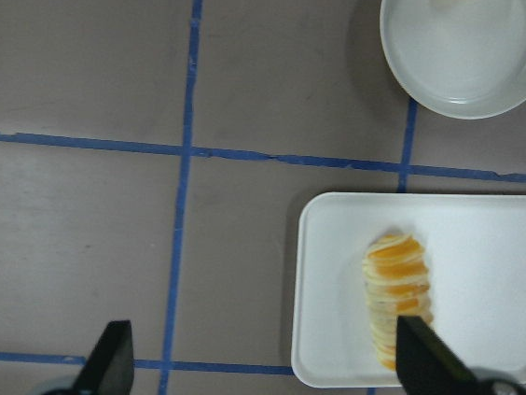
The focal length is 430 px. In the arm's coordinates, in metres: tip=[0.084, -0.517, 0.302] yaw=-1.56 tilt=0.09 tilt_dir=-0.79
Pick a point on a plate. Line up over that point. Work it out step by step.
Plate: pixel (471, 235)
Going straight down, the gripper lands at: (223, 211)
Gap right in the image ~ 0.277 m
Gap up in the image ~ -0.038 m
Image right, in the arm's axes = (cos(yaw), sin(yaw)) = (cos(-1.56), sin(-1.56)) = (0.011, -1.000)
Image up, in the arm's axes = (-sin(yaw), cos(yaw)) = (1.000, 0.011)
Move = gap right * image right + gap up * image up = 0.277 * (0.011, -1.000) + (-0.038) * (1.000, 0.011) = (-0.035, -0.277) m
Goal = tip + move = (0.084, -0.517) + (-0.035, -0.277) = (0.049, -0.794) m
Length of the move = sqrt((-0.035)**2 + (-0.277)**2) = 0.279 m
Lined up already (within 0.02 m)? 0.279 >= 0.02, so no
